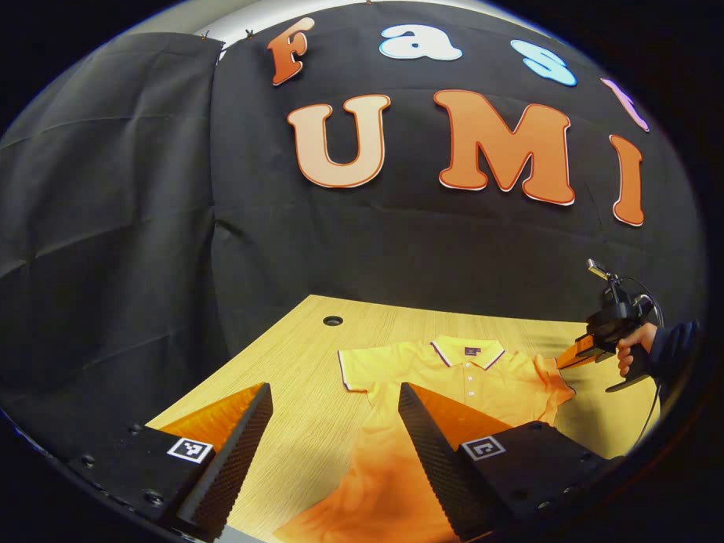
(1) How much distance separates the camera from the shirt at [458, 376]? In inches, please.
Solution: 17.4in.
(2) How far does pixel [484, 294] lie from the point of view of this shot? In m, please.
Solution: 0.678m.
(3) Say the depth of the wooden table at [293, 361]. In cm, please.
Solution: 49.0cm.
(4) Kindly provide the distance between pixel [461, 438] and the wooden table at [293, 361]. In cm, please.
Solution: 47.4cm.
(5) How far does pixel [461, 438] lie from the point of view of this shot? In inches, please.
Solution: 3.1in.
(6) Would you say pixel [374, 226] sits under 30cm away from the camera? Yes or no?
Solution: No.
